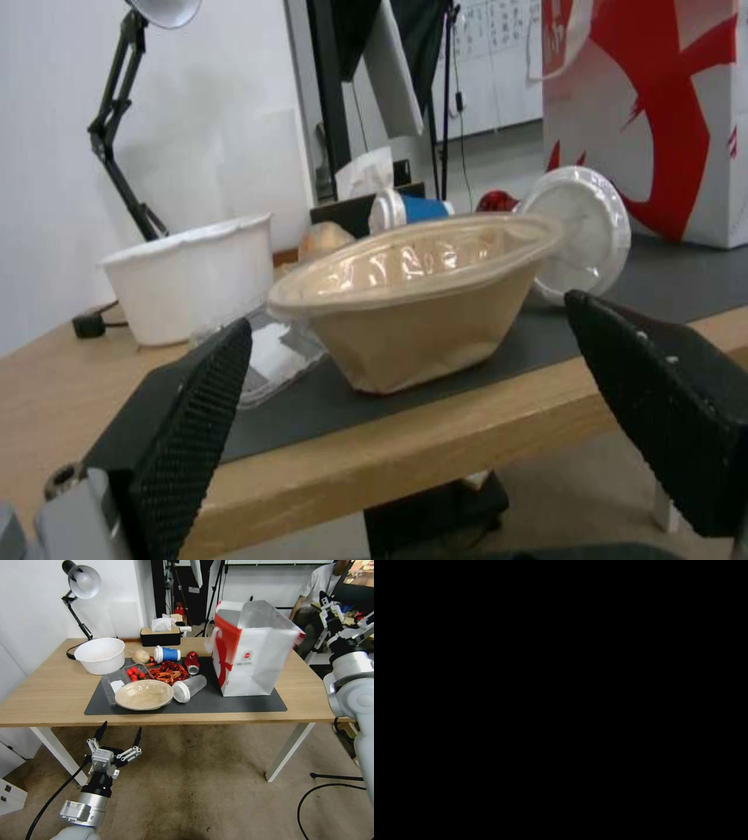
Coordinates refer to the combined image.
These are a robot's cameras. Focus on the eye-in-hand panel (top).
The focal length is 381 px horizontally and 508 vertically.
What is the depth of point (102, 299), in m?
0.789
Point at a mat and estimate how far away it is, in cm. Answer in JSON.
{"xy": [328, 395], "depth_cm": 26.8}
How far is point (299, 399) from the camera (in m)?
0.271
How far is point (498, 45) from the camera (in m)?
2.527
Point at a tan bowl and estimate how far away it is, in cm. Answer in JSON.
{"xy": [412, 312], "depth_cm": 21.3}
